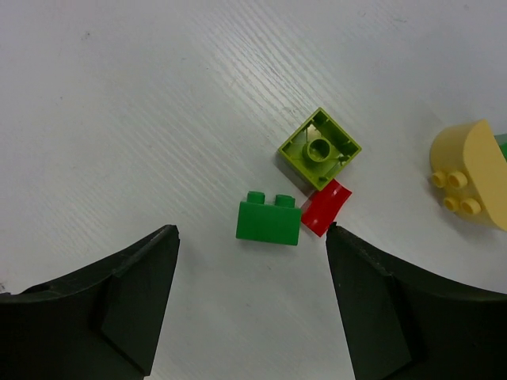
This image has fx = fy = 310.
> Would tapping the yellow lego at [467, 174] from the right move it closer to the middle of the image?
Yes.
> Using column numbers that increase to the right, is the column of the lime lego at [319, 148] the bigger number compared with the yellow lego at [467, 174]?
No.
